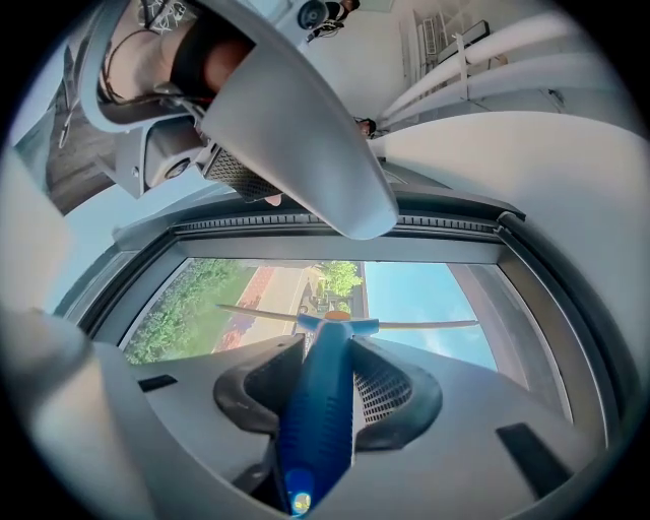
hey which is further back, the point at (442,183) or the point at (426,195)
The point at (442,183).
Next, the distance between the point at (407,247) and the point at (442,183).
Approx. 588 millimeters.
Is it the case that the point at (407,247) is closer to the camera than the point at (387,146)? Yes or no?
Yes.
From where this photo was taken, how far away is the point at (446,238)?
Approx. 225 millimeters.
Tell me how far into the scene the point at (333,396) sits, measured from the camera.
Approx. 66 millimeters.
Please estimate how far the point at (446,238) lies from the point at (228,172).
Approx. 309 millimeters.
